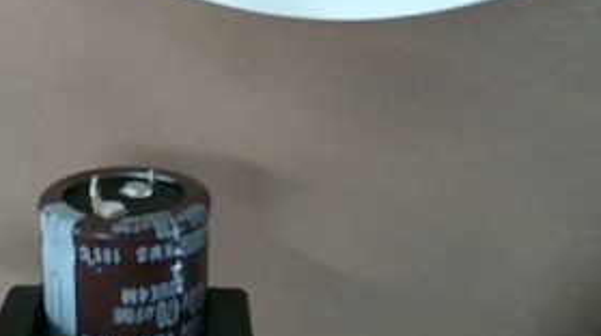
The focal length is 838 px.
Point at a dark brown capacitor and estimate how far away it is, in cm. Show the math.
Pixel: (124, 311)
Opposite edges: (48, 320), (205, 320)
Span in pixels = 205 - 48 = 157 px
Actual span ≈ 2.8 cm
Depth = focal length * actual span / span in pixels = 838 * 2.8 / 157 = 14.9 cm
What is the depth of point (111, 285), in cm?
13.9
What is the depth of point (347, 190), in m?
0.178
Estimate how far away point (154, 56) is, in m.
0.175
